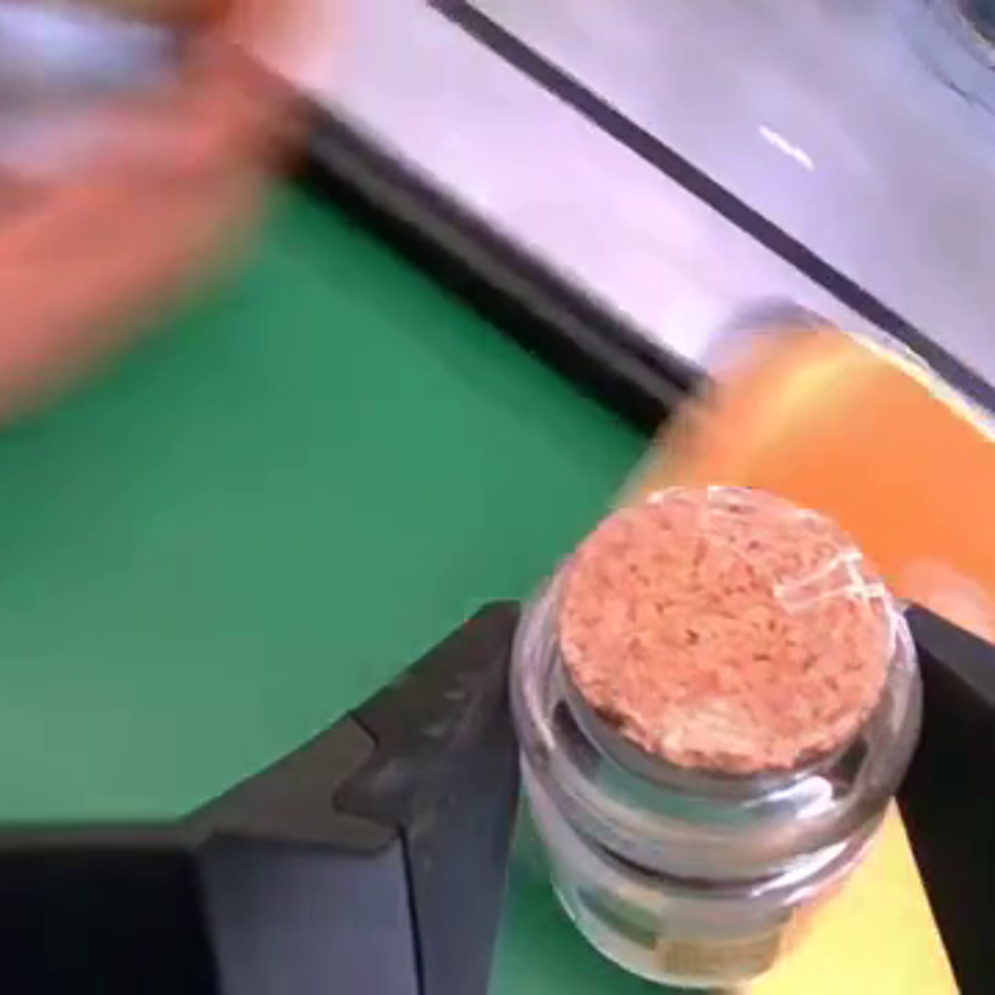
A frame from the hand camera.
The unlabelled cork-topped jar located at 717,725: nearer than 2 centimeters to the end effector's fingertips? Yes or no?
no

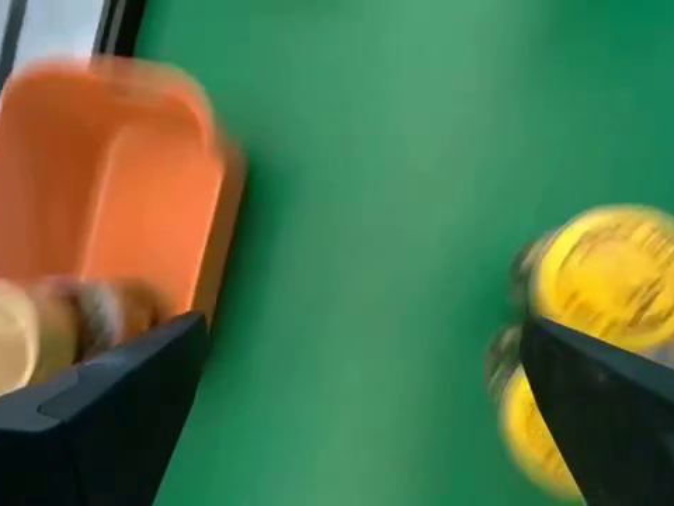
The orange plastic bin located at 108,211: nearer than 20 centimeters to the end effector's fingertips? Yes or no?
no

